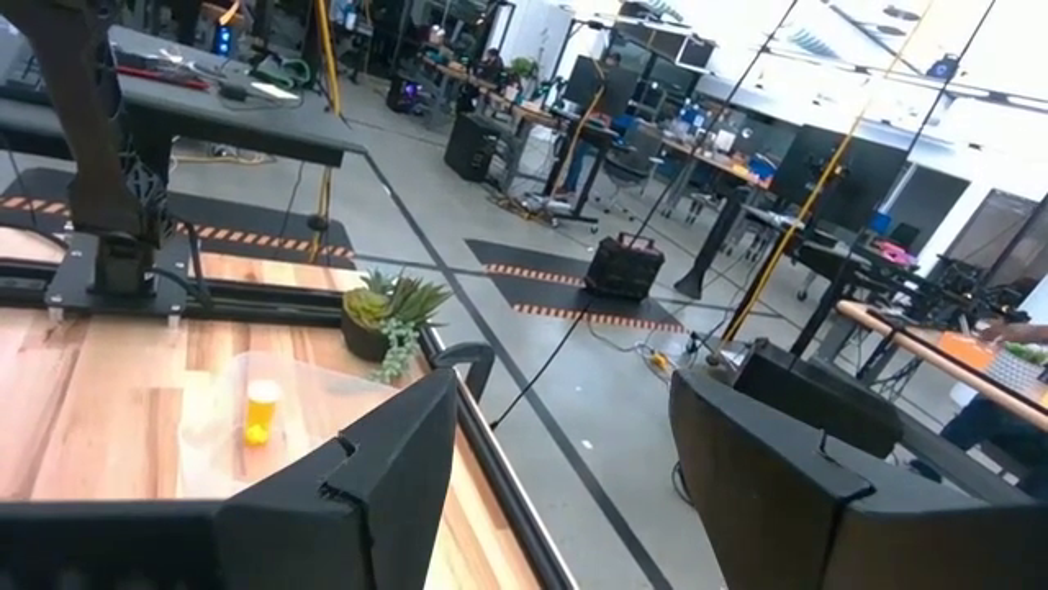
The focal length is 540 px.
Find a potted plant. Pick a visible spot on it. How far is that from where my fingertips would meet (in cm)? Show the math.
Where the fingertips would meet: at (570, 388), depth ≈ 10.9 cm
Potted plant: at (390, 305), depth ≈ 69.9 cm
Ahead = object depth - fingertip depth = 69.9 - 10.9 = 59.0 cm
Right of the fingertips ≈ -17.8 cm
Down from the fingertips ≈ -0.8 cm
Straight-line distance = √(ahead² + right² + down²) = √(59.0² + (-17.8)² + (-0.8)²) = 61.6 cm
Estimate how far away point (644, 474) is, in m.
2.17
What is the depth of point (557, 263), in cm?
408.6
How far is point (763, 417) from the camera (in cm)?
8.2
